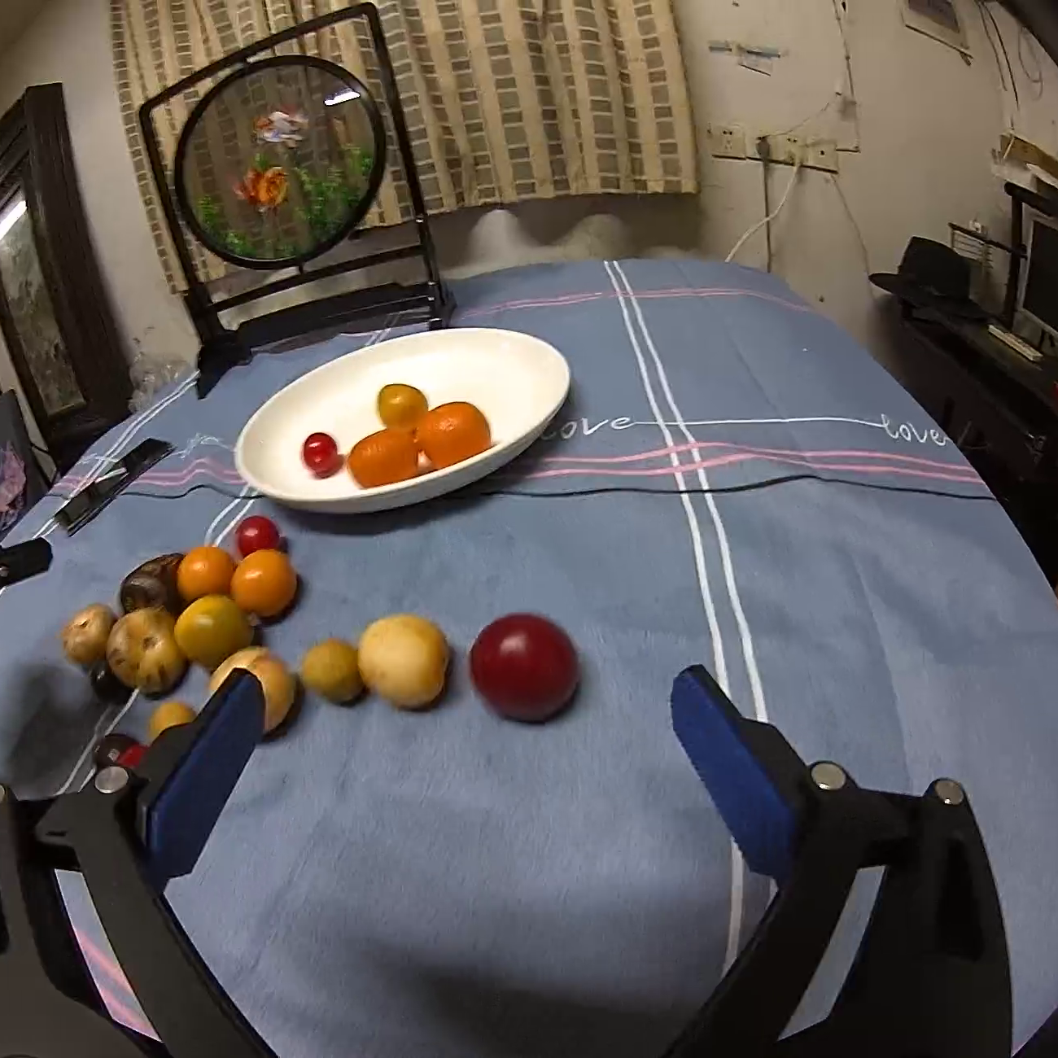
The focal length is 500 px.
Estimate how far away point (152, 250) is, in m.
1.162
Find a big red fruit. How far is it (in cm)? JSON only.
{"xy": [523, 666], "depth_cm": 16.8}
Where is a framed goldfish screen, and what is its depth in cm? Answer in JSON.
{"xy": [283, 163], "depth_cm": 46.1}
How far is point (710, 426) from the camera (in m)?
0.292
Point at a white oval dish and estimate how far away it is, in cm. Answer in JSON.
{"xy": [283, 424], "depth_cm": 40.2}
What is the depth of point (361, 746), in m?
0.186
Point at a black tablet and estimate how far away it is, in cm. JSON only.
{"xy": [112, 481], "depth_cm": 43.4}
